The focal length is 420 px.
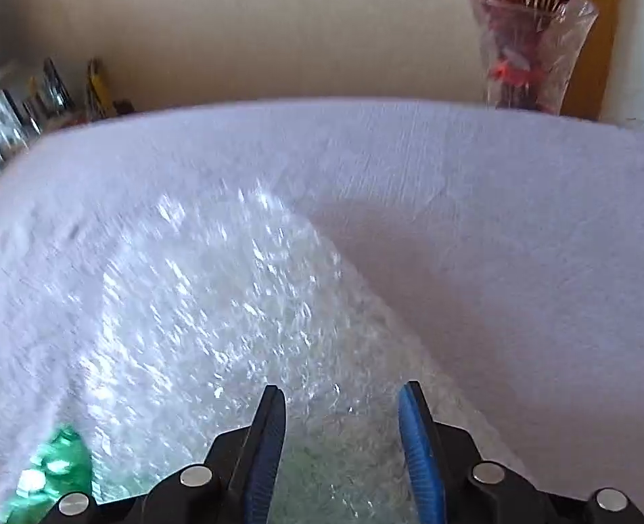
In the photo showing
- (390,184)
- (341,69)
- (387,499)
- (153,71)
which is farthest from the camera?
(153,71)

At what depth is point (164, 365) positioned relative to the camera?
0.148m

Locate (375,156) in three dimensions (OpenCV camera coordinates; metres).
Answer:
(0.030, -0.060, 0.230)

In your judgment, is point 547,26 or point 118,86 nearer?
point 547,26

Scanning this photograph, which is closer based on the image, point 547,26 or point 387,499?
point 387,499

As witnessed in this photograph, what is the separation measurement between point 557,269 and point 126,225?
0.235 meters

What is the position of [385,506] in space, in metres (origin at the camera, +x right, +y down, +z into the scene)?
(0.018, 0.071, 0.106)

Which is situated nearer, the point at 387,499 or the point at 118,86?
the point at 387,499

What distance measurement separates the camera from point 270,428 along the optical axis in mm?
98

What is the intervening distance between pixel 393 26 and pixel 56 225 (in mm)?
667

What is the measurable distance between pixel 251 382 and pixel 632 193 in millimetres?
214

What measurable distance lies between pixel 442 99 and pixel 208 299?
752 mm

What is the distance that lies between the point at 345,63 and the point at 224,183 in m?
0.646

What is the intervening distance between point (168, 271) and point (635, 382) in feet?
0.660

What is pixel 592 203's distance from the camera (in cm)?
18.0

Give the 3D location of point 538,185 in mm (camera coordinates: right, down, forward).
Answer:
(112, -42, 194)

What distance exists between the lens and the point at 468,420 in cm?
12.4

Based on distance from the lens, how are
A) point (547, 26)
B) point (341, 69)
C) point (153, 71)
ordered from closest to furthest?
point (547, 26) < point (341, 69) < point (153, 71)

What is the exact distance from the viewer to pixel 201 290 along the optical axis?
16.9 cm

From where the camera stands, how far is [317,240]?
0.583 feet

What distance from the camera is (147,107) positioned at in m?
0.982

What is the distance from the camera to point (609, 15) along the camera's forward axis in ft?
1.604

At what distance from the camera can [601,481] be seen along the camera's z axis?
0.102m
